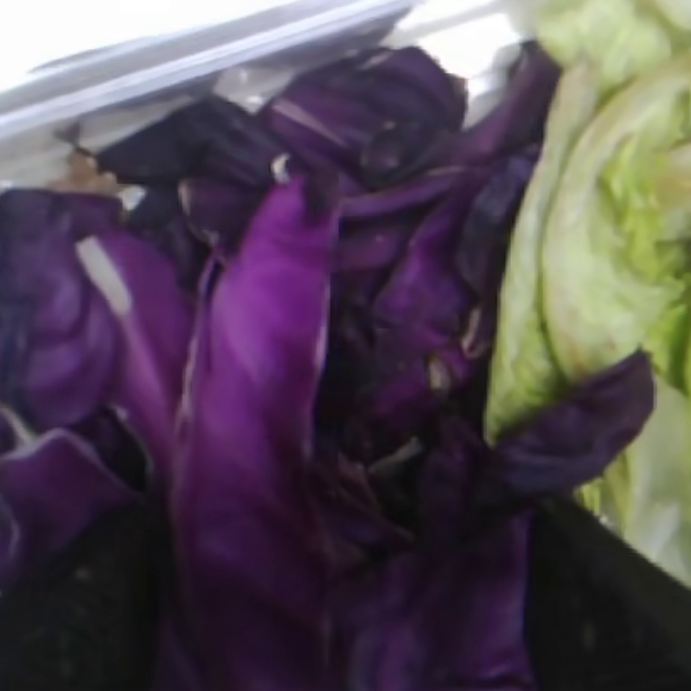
What's the left-right separation from the fingertips to the pale green lettuce at pixel x=678, y=290? In cm, please.
=> right 5.5
How far does the arm still need to advance before the fingertips are even with the pale green lettuce at pixel x=678, y=290? In cm, please. Leave out the unit.
=> 2.9
